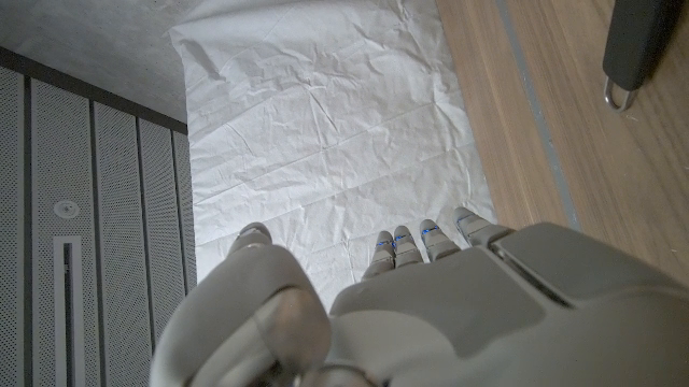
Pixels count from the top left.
For the log: distance between the surface at (453,106) and the surface at (307,159)? Give it in m. Just the number. 0.378
For the log: distance between the surface at (367,99) and the surface at (97,237)? Give it in m. Just the number. 1.327
For the log: distance between the surface at (318,131) and the surface at (352,273)? Give it in m. Just the number. 0.355
From where this photo was taken, how far away is the surface at (83,333)? Give it in m. Just the number. 0.976
I need to know if the surface at (367,99) is closer than 0.3 m to the camera. True or false? False
Can you tell me whether the surface at (453,106) or the surface at (318,131) is closer to the camera? surface at (453,106)
What's the camera's distance to the surface at (352,273)? Give it in m. Just the number. 0.577
Estimate the camera's range to the surface at (307,159). Give it in m. Just the number. 0.648
